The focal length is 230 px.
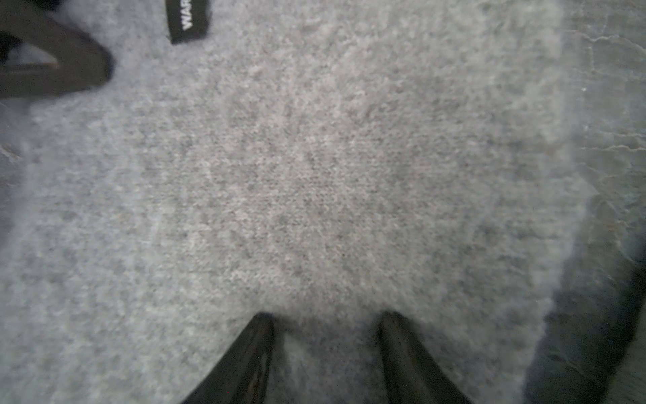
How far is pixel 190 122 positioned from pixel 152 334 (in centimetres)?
8.5

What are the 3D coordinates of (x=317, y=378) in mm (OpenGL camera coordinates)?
(-2, -69, -93)

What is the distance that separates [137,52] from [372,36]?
4.13 inches

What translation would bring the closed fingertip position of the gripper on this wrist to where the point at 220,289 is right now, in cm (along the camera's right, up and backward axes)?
(-4.3, 1.5, 0.0)

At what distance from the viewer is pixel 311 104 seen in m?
0.097

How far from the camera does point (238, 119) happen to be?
0.322ft

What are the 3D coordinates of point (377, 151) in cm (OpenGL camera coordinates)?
(2.3, 1.9, -9.5)

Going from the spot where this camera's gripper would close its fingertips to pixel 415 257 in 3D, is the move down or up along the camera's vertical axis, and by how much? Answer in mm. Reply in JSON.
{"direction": "up", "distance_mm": 28}

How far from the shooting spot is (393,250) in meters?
0.094

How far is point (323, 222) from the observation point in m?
0.095

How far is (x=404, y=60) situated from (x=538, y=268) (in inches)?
3.78

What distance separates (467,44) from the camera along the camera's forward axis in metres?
0.094

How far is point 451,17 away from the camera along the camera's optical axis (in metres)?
0.095

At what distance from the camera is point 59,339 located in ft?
0.315

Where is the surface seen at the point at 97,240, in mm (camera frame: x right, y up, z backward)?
(-99, -17, -99)

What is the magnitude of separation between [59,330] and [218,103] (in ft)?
0.371

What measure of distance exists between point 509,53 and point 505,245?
0.073 m

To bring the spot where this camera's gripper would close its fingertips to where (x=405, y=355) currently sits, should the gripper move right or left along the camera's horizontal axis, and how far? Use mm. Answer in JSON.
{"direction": "right", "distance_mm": 25}

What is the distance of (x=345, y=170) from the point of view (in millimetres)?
95

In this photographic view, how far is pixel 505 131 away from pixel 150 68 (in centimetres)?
15.5

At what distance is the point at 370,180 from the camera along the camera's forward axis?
0.095 m

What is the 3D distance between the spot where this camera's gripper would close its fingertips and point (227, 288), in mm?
43
